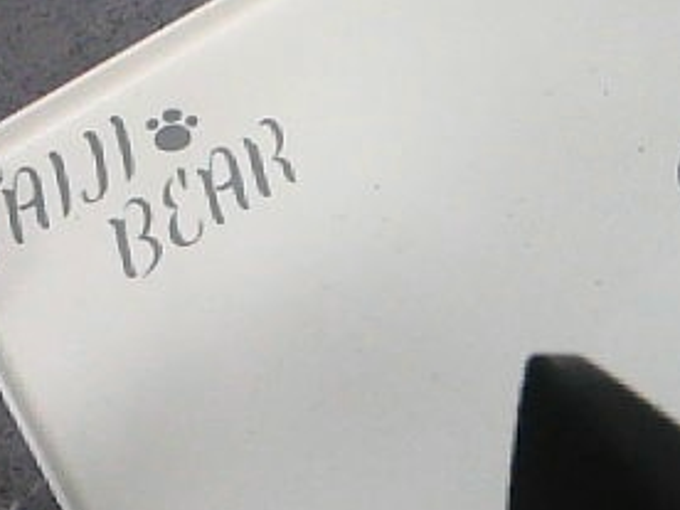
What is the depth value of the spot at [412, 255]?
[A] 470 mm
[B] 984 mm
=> A
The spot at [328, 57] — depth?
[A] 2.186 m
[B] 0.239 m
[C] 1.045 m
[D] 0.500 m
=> D
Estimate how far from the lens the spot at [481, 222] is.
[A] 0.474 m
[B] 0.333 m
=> A
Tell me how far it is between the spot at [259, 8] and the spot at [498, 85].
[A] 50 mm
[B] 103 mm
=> B
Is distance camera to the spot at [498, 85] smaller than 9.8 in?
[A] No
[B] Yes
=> A
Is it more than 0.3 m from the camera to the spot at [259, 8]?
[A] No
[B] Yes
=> B
